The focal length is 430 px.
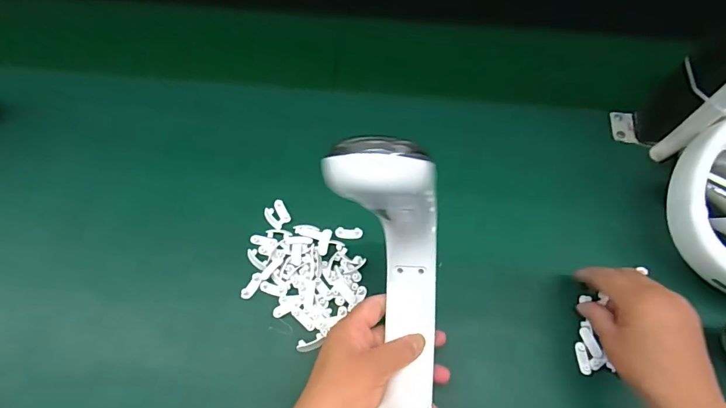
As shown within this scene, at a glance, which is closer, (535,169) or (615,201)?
(615,201)

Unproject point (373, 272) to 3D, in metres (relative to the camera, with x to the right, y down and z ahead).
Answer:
(0.011, 0.068, 0.427)

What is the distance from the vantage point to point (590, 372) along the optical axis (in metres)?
0.392

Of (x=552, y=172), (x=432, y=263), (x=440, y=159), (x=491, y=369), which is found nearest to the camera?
(x=432, y=263)

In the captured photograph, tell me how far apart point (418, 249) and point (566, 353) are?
0.187m

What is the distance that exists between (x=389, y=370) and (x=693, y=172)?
0.346 meters

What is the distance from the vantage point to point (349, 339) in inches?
12.81

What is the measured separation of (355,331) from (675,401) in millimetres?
235

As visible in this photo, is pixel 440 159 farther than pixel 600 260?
Yes

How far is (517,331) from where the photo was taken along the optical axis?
16.12 inches

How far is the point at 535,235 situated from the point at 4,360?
1.795 feet

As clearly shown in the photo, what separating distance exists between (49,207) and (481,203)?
0.495m

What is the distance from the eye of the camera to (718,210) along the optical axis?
43.7 centimetres

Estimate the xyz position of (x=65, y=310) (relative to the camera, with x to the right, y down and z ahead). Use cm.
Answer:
(-28.9, 10.4, 41.5)

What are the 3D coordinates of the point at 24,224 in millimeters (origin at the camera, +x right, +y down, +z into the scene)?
(-356, 22, 449)

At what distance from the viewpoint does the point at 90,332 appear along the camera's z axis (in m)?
0.410

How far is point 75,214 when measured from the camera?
1.536ft

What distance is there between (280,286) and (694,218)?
1.301ft

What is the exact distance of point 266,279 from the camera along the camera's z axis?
425mm

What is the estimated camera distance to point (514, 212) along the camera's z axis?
510 millimetres

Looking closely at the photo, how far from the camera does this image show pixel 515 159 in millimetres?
543

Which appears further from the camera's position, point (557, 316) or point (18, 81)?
point (18, 81)

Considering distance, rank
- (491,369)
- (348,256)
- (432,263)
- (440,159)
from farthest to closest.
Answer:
(440,159) → (348,256) → (491,369) → (432,263)
